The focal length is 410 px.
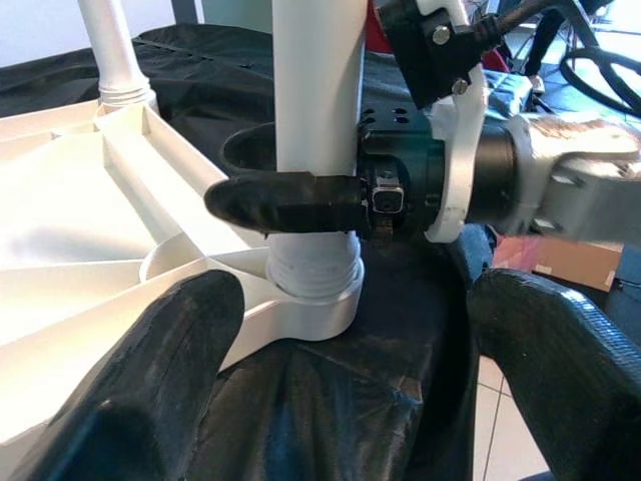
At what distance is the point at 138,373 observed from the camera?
0.061 metres

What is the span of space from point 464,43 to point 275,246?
0.432 feet

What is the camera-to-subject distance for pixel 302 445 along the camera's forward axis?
0.198 meters

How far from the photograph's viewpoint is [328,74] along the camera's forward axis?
0.164m

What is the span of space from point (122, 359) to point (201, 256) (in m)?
0.192

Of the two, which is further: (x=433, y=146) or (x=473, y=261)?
(x=473, y=261)

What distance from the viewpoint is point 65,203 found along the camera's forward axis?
1.012ft

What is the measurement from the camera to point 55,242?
0.273m

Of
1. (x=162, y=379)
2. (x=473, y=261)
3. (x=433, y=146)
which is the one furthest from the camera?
(x=473, y=261)

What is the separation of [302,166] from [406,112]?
0.170 feet

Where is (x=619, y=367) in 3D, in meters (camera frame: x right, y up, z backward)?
(0.045, -0.019, -0.061)

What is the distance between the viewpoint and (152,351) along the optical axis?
0.214 ft

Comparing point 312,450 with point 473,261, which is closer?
point 312,450

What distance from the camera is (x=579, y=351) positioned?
66 mm

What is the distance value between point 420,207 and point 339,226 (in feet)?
0.115

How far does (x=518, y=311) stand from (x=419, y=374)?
159 mm

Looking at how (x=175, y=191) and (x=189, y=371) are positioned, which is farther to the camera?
(x=175, y=191)

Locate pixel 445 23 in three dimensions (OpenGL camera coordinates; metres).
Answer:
(0.041, 0.072, -0.136)

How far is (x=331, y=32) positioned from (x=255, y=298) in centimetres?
14.0

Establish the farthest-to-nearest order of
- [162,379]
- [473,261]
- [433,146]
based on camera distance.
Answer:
[473,261], [433,146], [162,379]

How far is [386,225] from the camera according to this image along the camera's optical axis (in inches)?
6.83

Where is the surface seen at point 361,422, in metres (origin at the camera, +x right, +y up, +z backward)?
(0.020, -0.093, -0.206)

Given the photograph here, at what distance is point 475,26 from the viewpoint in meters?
0.142
